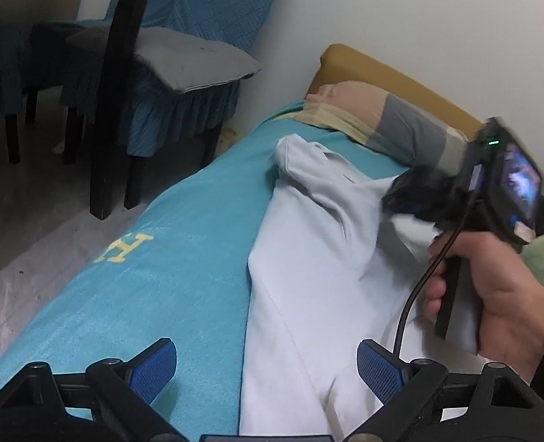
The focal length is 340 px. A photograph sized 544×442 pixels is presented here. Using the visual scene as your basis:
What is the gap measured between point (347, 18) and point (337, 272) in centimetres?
103.3

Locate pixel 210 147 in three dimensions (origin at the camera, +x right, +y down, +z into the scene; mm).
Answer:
(-205, -252, 1110)

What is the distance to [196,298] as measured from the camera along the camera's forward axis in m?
0.235

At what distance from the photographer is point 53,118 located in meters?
1.120

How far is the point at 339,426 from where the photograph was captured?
0.170 m

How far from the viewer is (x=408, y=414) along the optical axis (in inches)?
2.55

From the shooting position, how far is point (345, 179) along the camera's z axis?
13.52 inches

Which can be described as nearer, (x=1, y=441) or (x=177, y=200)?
(x=1, y=441)

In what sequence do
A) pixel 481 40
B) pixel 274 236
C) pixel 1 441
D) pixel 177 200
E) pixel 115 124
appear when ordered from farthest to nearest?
1. pixel 481 40
2. pixel 115 124
3. pixel 177 200
4. pixel 274 236
5. pixel 1 441

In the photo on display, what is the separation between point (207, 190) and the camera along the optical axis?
1.187ft

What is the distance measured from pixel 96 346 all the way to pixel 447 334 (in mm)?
242

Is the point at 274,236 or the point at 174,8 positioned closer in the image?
the point at 274,236

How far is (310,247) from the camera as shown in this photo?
0.287 meters

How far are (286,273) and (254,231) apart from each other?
0.262 feet

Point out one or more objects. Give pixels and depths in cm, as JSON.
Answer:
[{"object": "striped pillow", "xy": [392, 123], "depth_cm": 67.8}, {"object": "grey cushion", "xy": [191, 59], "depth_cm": 71.8}, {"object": "dark table leg", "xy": [114, 96], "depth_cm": 64.4}, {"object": "white garment", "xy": [310, 273], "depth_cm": 26.0}, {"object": "turquoise bed sheet", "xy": [155, 273], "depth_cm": 24.3}]

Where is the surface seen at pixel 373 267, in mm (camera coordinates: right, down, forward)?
(87, 38, 275)

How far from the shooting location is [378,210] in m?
0.318

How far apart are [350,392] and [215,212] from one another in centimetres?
21.2
